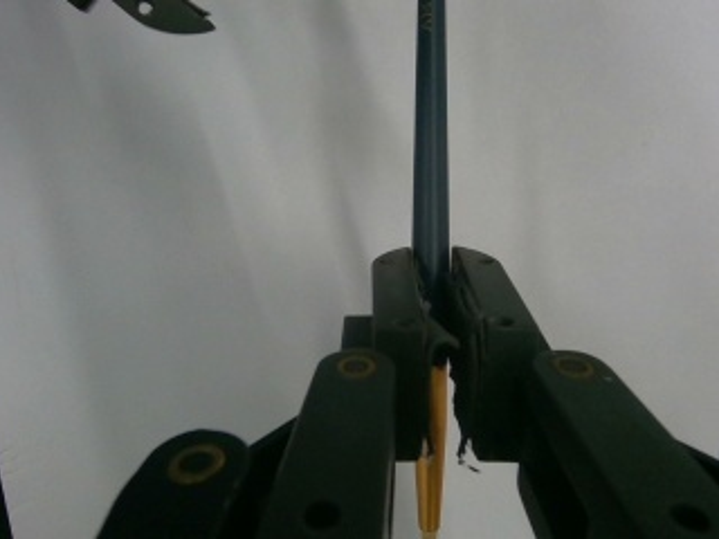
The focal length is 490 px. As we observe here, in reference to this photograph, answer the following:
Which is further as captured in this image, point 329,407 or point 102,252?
point 102,252

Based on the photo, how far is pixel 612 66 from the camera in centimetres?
17.1

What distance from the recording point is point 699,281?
162 mm

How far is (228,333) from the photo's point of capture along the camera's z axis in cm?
16.7

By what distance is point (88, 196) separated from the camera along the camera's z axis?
173 millimetres

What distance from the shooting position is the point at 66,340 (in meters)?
0.168

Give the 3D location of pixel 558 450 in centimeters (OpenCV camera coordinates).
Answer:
(2.6, 2.3, 6.1)

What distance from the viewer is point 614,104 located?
0.170 meters

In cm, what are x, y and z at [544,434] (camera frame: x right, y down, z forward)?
(2.6, 2.4, 6.8)

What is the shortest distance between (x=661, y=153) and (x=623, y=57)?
0.125 ft

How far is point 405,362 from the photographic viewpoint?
0.252 ft

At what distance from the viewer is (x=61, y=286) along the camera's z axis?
0.559 feet

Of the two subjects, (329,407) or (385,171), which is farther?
(385,171)

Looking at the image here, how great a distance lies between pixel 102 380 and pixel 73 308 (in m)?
0.026

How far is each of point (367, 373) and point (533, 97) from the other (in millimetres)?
141

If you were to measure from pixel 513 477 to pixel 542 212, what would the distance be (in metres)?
0.090

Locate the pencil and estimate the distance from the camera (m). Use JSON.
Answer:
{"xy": [430, 144], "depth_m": 0.089}
